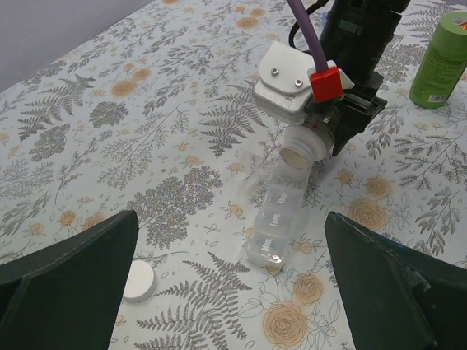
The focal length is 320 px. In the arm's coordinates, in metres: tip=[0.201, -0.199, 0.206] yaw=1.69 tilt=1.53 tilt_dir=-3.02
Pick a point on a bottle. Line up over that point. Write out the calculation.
Bottle: pixel (459, 33)
Spot straight below the gripper: (249, 323)
Error right in the image ~ 0.243 m
Error up in the image ~ 0.267 m
Image right, in the arm's axes = (cos(yaw), sin(yaw)) = (cos(1.69), sin(1.69)) = (-0.119, 0.993)
Image up, in the arm's axes = (-sin(yaw), cos(yaw)) = (-0.993, -0.119)
Move = error right * image right + error up * image up = 0.243 * (-0.119, 0.993) + 0.267 * (-0.993, -0.119) = (-0.294, 0.210) m
Goal = tip + move = (0.201, -0.199) + (-0.294, 0.210) = (-0.093, 0.011) m
Length of the move = sqrt((-0.294)**2 + 0.210**2) = 0.361 m
Lined up already (within 0.02 m)? 0.361 >= 0.02, so no
